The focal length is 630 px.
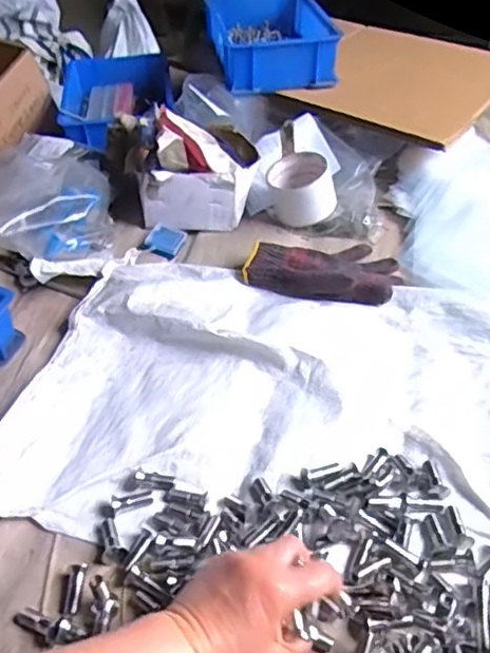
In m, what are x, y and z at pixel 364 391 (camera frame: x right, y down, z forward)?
(0.120, 0.066, 0.627)

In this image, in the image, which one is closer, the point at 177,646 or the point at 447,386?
the point at 177,646

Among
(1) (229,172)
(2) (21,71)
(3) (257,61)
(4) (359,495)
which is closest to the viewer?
(4) (359,495)

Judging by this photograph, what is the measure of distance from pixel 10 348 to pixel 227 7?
0.732 metres

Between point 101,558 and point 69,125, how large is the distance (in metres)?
0.663

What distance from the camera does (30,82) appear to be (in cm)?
103.5

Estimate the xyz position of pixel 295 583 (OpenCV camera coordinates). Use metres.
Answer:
(0.032, 0.165, 0.400)

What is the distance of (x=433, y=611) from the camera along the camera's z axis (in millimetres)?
464

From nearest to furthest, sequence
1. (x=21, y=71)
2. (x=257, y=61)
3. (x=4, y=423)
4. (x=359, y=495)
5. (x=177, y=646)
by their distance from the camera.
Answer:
(x=177, y=646) → (x=359, y=495) → (x=4, y=423) → (x=257, y=61) → (x=21, y=71)

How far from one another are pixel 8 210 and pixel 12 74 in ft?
1.292

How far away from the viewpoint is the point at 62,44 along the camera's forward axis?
4.392ft

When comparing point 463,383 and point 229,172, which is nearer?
point 463,383

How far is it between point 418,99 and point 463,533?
0.692m

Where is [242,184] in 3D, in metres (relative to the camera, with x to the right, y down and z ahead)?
(-0.003, -0.189, 0.834)

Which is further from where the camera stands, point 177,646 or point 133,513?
point 133,513

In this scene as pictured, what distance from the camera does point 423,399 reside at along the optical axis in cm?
62.3

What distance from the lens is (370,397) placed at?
0.620m

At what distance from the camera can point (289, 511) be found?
518mm

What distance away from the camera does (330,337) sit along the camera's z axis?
2.191 feet

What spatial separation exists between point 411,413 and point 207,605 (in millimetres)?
295

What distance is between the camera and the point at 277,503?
52.7cm

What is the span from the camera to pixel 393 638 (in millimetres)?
448

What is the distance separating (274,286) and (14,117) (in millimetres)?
588
